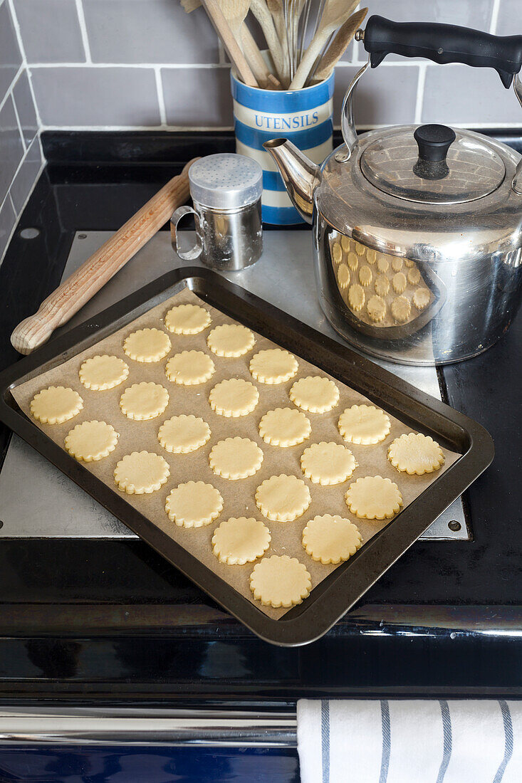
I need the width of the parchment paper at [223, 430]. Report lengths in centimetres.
approx. 22.5 cm
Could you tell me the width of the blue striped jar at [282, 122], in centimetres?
approx. 11.3 cm
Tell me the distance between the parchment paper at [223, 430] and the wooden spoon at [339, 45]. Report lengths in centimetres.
approx. 47.5 cm
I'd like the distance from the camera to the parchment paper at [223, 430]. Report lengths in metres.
approx. 1.170 m
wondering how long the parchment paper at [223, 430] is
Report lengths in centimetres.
approx. 38.9 cm
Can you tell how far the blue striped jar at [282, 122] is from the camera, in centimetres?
approx. 132.7 cm
